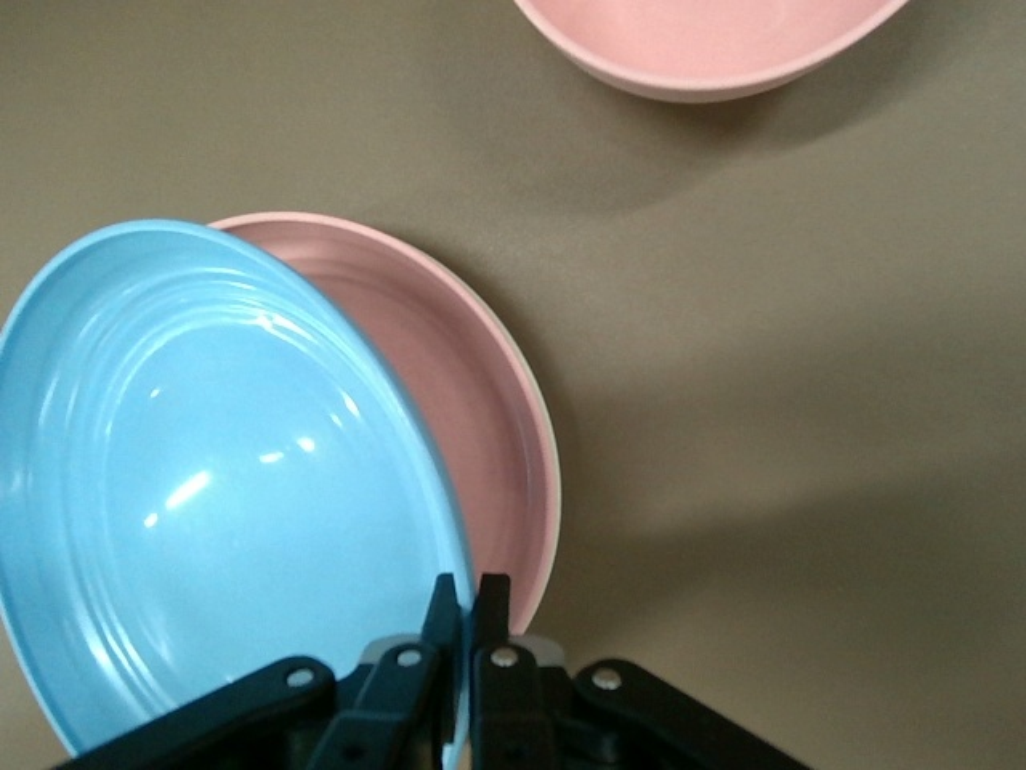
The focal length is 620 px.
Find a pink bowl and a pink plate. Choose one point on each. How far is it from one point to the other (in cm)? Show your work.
Pink bowl: at (706, 39), depth ≈ 20.7 cm
Pink plate: at (483, 417), depth ≈ 23.1 cm
Difference across the image ≈ 14.9 cm
Depth difference = 23.1 − 20.7 = 2.4 cm
Distance = √(difference across the image² + depth difference²) = √(14.9² + 2.4²) = 15.1 cm
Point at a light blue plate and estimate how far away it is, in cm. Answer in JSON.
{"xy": [210, 483], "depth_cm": 17.5}
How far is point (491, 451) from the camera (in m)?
0.23
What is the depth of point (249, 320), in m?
0.16
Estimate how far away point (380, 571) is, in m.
0.17
